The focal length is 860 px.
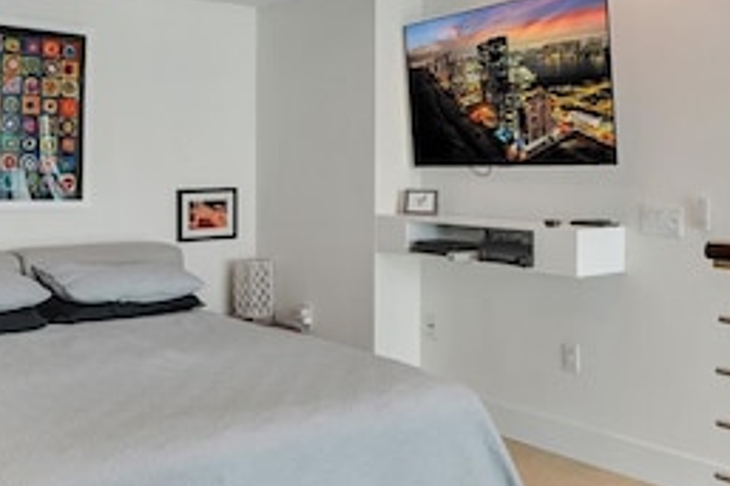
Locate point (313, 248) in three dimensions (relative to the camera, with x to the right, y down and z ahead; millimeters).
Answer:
(-309, 19, 5025)

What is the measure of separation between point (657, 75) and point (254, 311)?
8.67 feet

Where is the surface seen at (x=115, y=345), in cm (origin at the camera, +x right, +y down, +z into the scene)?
(-105, 42, 358)

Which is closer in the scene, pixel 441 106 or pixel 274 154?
pixel 441 106

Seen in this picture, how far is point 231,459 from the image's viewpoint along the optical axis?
2.44 m

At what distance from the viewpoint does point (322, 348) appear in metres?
3.57

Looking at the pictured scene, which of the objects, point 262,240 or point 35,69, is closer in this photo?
point 35,69

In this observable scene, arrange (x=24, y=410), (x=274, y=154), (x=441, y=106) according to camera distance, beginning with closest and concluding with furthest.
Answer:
(x=24, y=410) < (x=441, y=106) < (x=274, y=154)

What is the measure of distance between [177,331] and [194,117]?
5.69 ft

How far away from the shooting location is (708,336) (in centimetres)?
358

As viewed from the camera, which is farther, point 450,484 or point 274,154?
point 274,154

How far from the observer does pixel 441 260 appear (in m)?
4.67

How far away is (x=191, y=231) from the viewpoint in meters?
5.19

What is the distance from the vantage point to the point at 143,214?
16.4 feet

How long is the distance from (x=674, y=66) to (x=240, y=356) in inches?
83.4

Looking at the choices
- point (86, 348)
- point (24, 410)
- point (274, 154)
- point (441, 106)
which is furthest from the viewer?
point (274, 154)

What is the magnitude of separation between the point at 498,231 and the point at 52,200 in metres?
2.39

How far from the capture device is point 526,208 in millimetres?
4200

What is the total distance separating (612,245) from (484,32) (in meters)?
1.21

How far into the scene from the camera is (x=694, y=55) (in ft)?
11.6

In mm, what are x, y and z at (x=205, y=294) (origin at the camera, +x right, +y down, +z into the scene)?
(-987, 300, 5291)

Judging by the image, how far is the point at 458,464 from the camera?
2.91m

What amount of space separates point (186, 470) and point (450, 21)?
9.14 feet
